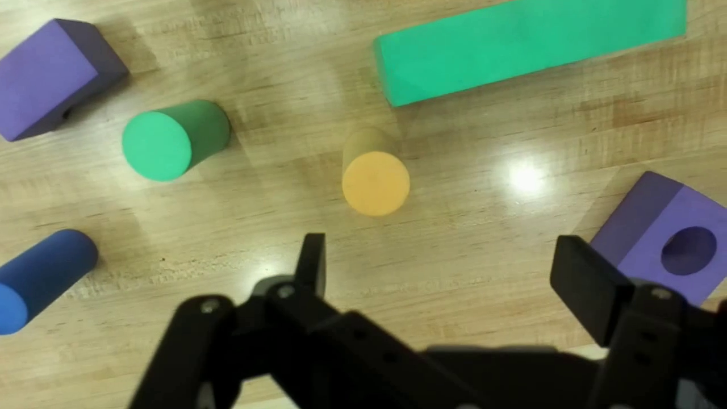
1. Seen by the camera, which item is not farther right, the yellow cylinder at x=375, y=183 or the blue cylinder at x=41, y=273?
the blue cylinder
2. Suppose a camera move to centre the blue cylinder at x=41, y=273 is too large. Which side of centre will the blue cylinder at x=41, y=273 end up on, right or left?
right
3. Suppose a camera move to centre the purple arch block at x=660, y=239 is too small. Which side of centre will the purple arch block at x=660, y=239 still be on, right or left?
right
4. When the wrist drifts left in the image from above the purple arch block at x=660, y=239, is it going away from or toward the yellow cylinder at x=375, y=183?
toward
